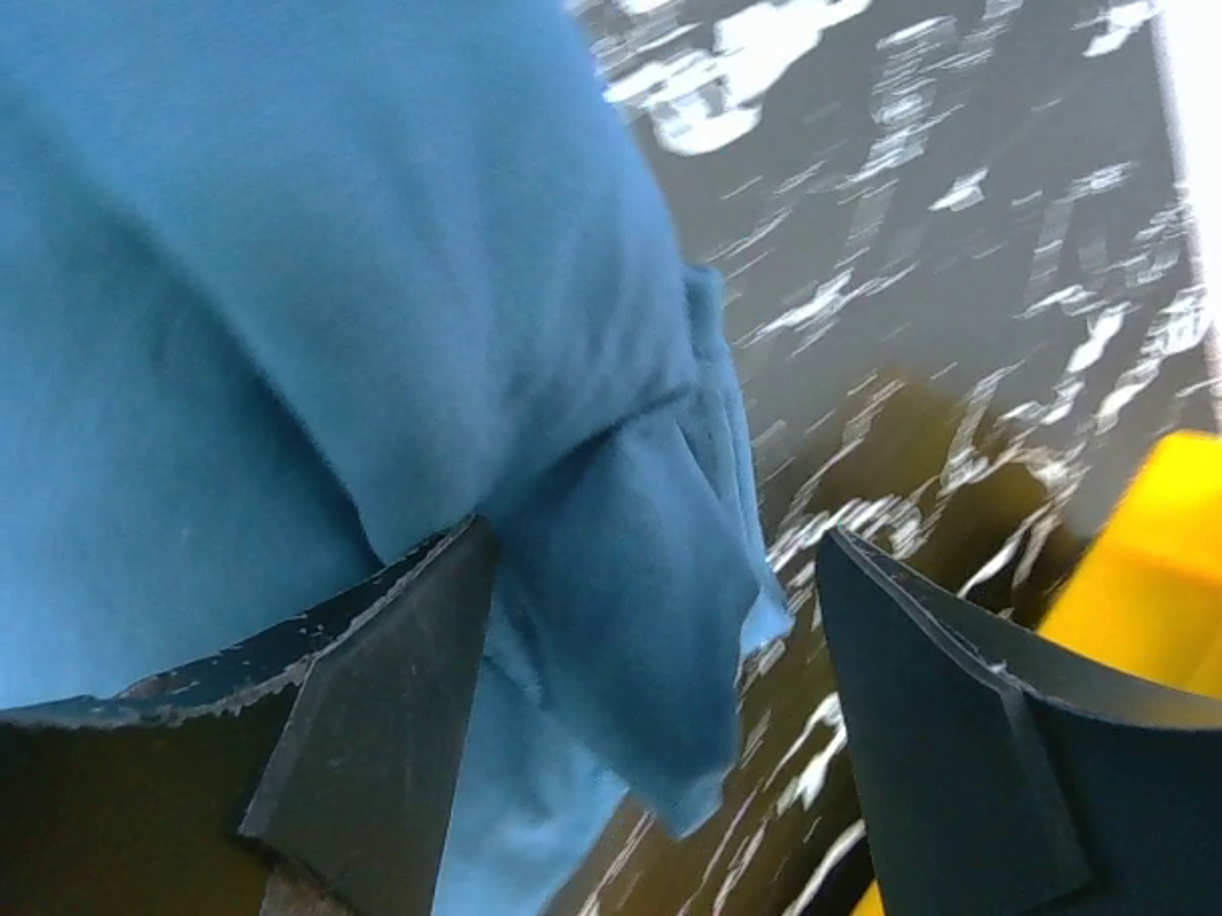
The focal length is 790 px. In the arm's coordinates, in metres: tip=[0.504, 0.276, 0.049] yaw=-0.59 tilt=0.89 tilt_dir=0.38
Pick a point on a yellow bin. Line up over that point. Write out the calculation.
Yellow bin: pixel (1200, 518)
Going straight down, the gripper lands at: (642, 544)
Gap right in the picture ≈ 0.190 m
Gap up in the picture ≈ -0.022 m, ignoring height (the point only appears above the landing spot because of the viewpoint)
Picture right, in the arm's axes = (cos(yaw), sin(yaw)) = (cos(-0.59), sin(-0.59)) = (0.831, -0.556)
Picture up, in the arm's axes = (-sin(yaw), cos(yaw)) = (0.556, 0.831)
Move = gap right × picture right + gap up × picture up = 0.190 × (0.831, -0.556) + (-0.022) × (0.556, 0.831) = (0.146, -0.124) m
New position = tip + move = (0.504, 0.276) + (0.146, -0.124) = (0.650, 0.152) m
Length of the move = √(0.146² + (-0.124)²) = 0.192 m
Lined up already (within 0.02 m)? 0.192 ≥ 0.02, so no
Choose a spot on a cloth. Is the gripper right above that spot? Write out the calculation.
Cloth: pixel (351, 290)
Going straight down, the gripper lands at: (642, 544)
Gap right in the picture ≈ -0.048 m
Gap up in the picture ≈ 0.048 m
Picture right, in the arm's axes = (cos(yaw), sin(yaw)) = (cos(-0.59), sin(-0.59)) = (0.831, -0.556)
Picture up, in the arm's axes = (-sin(yaw), cos(yaw)) = (0.556, 0.831)
Move = gap right × picture right + gap up × picture up = -0.048 × (0.831, -0.556) + 0.048 × (0.556, 0.831) = (-0.013, 0.067) m
New position = tip + move = (0.504, 0.276) + (-0.013, 0.067) = (0.491, 0.343) m
Length of the move = √((-0.013)² + 0.067²) = 0.068 m
Lined up (within 0.02 m)? 0.068 ≥ 0.02, so no
